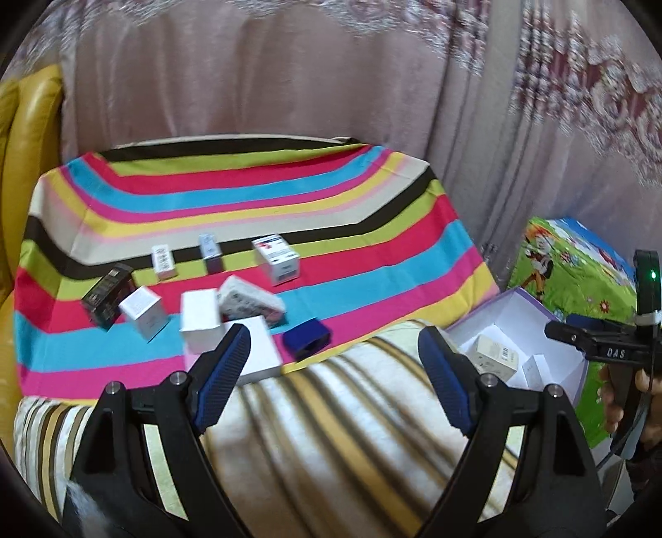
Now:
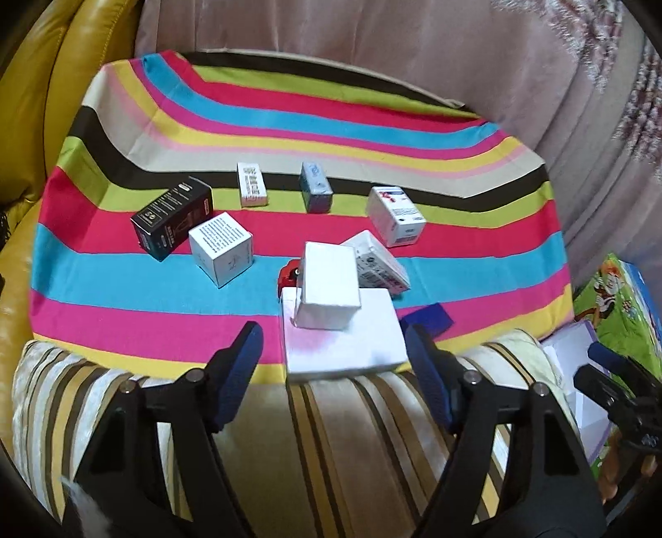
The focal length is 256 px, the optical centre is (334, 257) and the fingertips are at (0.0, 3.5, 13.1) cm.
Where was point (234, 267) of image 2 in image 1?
[154, 325]
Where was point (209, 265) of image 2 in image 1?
[136, 326]
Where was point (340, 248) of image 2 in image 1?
[206, 291]
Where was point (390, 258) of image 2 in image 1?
[259, 292]
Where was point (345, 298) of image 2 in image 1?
[206, 323]
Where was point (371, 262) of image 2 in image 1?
[237, 297]
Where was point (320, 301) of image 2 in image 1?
[189, 328]
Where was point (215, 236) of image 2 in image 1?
[137, 303]
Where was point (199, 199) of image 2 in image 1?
[125, 279]
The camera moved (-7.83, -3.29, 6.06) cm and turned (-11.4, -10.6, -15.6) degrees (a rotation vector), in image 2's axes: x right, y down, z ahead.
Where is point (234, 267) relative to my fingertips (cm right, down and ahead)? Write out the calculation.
In image 1: (154, 325)
Lens distortion: too large to triangulate
Depth by eye ~ 20.5 cm
Right of the camera ~ -8.5 cm
Down from the camera ~ 0.8 cm
Offset = (right, down, depth) - fingertips = (-8.5, 0.8, 20.5) - (0.0, 3.5, 13.1) = (-8.5, -2.7, 7.4) cm
Would closing now pinch that exact spot? no
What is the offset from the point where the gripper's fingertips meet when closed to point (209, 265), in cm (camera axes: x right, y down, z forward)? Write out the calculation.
In image 1: (136, 326)
Lens distortion: too large to triangulate
Depth by eye ~ 18.7 cm
Right of the camera ~ -10.0 cm
Down from the camera ~ 0.7 cm
Offset = (right, down, depth) - fingertips = (-10.0, 0.7, 18.7) - (0.0, 3.5, 13.1) = (-10.0, -2.8, 5.6) cm
Would closing now pinch that exact spot? no
